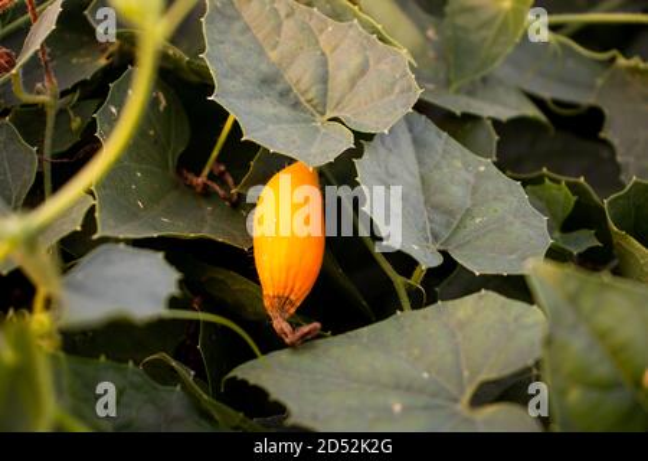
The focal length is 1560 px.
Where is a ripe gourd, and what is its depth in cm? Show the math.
Location: (290, 245)
Endpoints: (287, 343), (294, 163)
Span in the image = sqrt((294 - 287)**2 + (343 - 163)**2) = 180 px
Real span ~ 5.4 cm
Depth = focal length * real span / span in the image = 1560 * 5.4 / 180 = 46.8 cm
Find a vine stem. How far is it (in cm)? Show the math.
Location: (113, 140)
Endpoints: (32, 232), (162, 36)
Span in the image = sqrt((162 - 32)**2 + (232 - 36)**2) = 235 px
Real span ~ 5.5 cm
Depth = focal length * real span / span in the image = 1560 * 5.5 / 235 = 36.5 cm
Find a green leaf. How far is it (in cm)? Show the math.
Location: (409, 370)
Endpoints: (234, 376), (539, 347)
Span in the image = sqrt((539 - 234)**2 + (376 - 347)**2) = 306 px
Real span ~ 8.2 cm
Depth = focal length * real span / span in the image = 1560 * 8.2 / 306 = 41.8 cm
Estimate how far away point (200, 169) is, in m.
0.53
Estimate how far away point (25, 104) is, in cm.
51.6
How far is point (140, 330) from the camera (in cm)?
48.5
